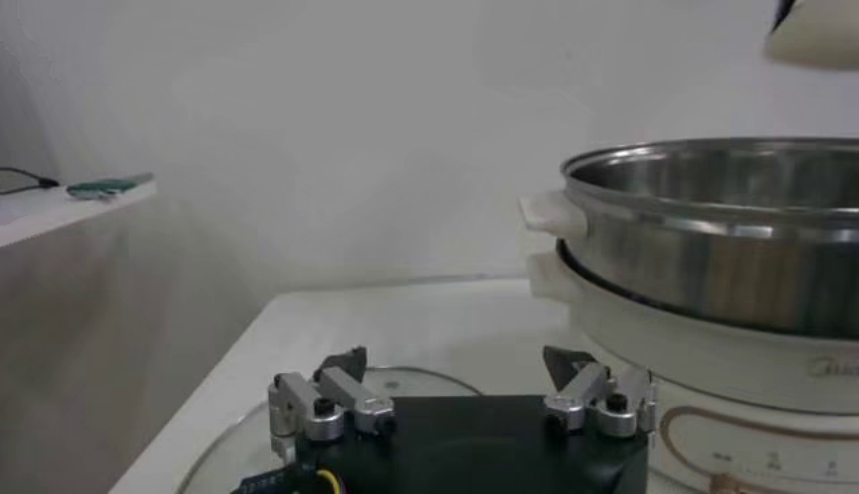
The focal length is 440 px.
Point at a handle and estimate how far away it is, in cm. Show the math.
Pixel: (553, 216)
Endpoints: (522, 214), (585, 214)
Size in the image = 585 - 522 = 63 px
Actual size ≈ 4.9 cm
Depth = focal length × actual size / size in the image = 440 × 4.9 / 63 = 34.2 cm
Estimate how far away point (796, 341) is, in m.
0.238
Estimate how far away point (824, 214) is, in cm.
22.2
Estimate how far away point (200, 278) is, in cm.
73.4
